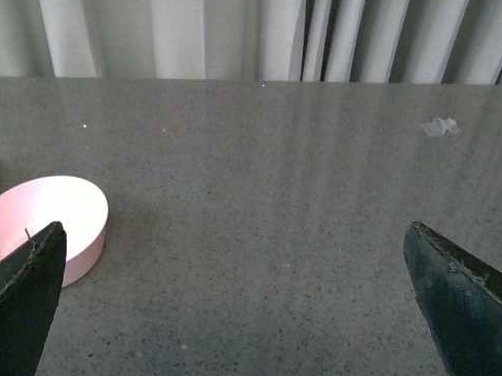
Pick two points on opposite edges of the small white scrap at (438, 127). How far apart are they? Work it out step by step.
Real size ≈ 5.3 cm
Edges: (421, 127), (457, 127)
Size in pixels = 457 - 421 = 36 px
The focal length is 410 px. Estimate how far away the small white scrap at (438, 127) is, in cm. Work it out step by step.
Depth = focal length × real size / size in pixels = 410 × 5.3 / 36 = 60.4 cm
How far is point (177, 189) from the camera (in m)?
0.480
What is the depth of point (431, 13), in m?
0.648
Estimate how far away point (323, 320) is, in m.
0.339
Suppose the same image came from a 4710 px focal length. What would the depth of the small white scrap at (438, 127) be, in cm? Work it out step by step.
Depth = focal length × real size / size in pixels = 4710 × 5.3 / 36 = 693.4 cm
